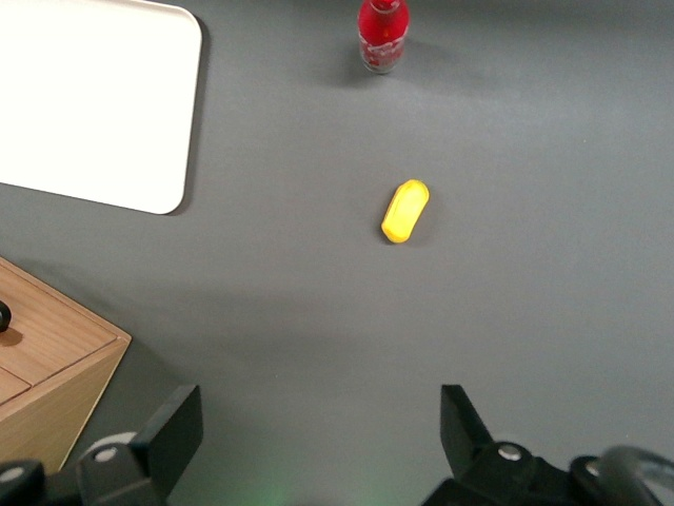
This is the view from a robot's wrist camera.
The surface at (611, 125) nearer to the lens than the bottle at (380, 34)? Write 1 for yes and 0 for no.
0
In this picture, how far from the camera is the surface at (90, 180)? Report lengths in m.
The z-distance from the camera to the surface at (90, 180) is 0.56 metres.
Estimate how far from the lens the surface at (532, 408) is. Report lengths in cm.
The depth of the surface at (532, 408) is 58 centimetres.
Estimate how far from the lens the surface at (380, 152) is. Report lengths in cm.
Looking through the camera, the surface at (380, 152) is about 53 centimetres away.
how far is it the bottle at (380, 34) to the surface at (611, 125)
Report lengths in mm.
The segment joining the bottle at (380, 34) and the surface at (611, 125) has a length of 332 millimetres.
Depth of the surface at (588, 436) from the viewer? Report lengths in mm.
The depth of the surface at (588, 436) is 585 millimetres.
